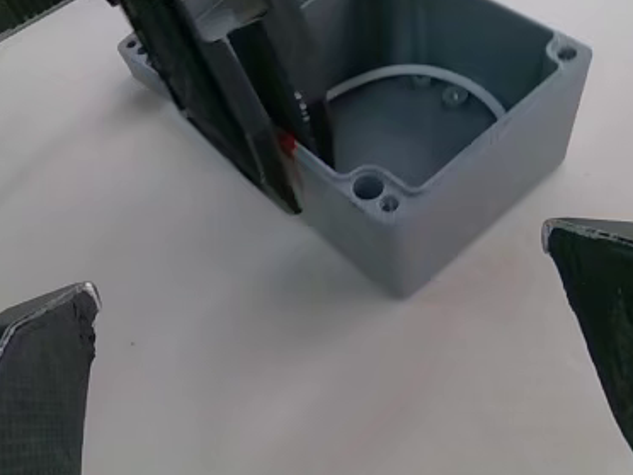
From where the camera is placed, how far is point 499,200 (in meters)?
0.20

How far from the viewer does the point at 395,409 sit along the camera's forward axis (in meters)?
0.18

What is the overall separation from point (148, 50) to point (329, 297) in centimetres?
8.6

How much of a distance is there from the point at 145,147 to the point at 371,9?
0.09 m

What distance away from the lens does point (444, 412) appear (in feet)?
0.57

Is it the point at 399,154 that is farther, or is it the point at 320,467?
the point at 399,154

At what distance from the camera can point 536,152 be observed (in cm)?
19.4

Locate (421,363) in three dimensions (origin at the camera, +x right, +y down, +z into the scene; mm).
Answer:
(28, 34, 183)

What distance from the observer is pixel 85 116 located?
24.9cm

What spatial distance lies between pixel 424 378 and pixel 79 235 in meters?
0.12

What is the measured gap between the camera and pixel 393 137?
0.744 feet

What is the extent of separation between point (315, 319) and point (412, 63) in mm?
99

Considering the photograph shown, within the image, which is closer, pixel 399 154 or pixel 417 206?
pixel 417 206

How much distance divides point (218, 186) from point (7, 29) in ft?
0.26

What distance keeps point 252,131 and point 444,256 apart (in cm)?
6.5

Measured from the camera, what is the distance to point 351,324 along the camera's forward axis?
0.19 meters

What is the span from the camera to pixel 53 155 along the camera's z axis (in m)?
0.24

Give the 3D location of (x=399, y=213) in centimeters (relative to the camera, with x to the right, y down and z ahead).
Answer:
(1.9, -0.6, 16.4)

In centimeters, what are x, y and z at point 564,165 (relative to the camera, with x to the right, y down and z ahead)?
(7.6, -2.2, 21.4)

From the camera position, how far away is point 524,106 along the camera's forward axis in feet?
0.57
